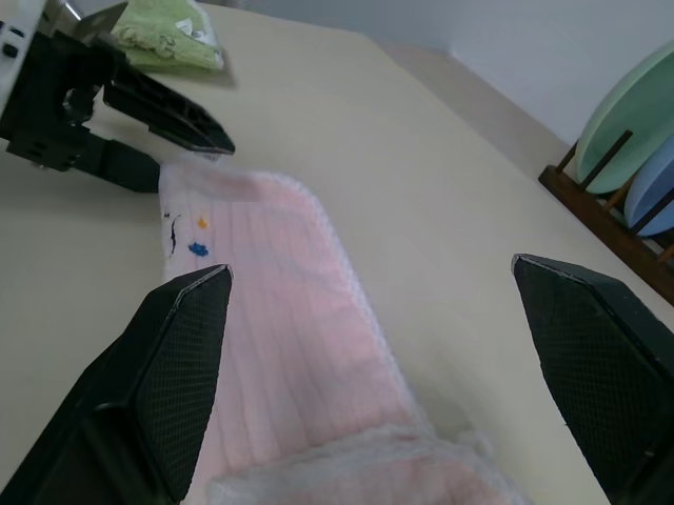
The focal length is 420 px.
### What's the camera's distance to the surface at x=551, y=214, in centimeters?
Approximately 44 cm.

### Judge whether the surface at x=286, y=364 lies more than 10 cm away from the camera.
Yes.

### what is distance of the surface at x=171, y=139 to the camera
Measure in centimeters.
Approximately 25 cm.

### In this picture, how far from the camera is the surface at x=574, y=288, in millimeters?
Approximately 77 mm.

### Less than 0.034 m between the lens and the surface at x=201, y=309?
No.

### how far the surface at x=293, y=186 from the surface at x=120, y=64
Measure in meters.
Approximately 0.14 m.

